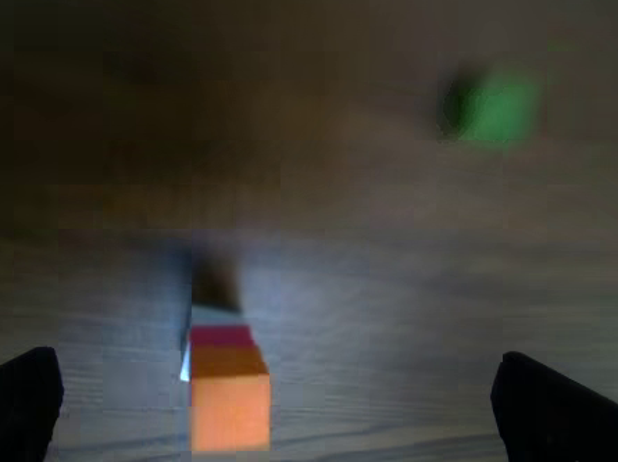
Query: How much left-right adjustment before the fingers are lined up with the red cube near (222, 336)?
Result: left by 0.9 in
Query: Where do I need to move, side to side and up and down, to be pointing at the orange cube near (229, 396)?
Result: left by 0.6 in, down by 1.5 in
Query: Does the hand's line of travel pass the green cube near (495, 108) at a distance of 1.8 in or less?
Result: no
Query: Is the orange cube near (229, 396) still farther away than 2.2 in along the line the tool tip is pointing?
Result: no
